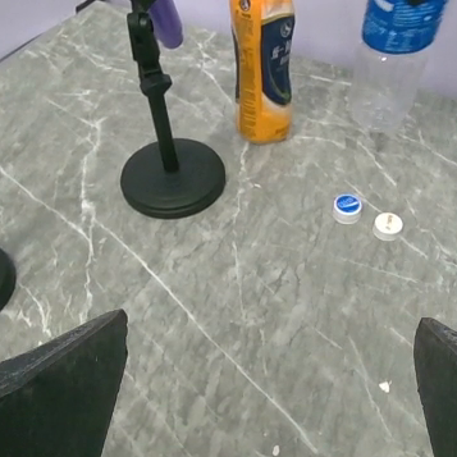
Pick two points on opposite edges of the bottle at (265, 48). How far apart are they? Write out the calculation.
Real size: about 5.5 cm
Opposite edges: (236, 50), (290, 48)
Size in pixels = sqrt((290 - 236)^2 + (50 - 48)^2) = 54 px
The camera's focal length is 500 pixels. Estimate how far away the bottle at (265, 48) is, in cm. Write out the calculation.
Distance = focal length * real size / size in pixels = 500 * 5.5 / 54 = 50.9 cm
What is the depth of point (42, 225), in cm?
52.4
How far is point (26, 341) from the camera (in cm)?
44.6
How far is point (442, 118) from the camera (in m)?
0.641
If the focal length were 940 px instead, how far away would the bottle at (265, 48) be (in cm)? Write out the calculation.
Distance = focal length * real size / size in pixels = 940 * 5.5 / 54 = 95.7 cm
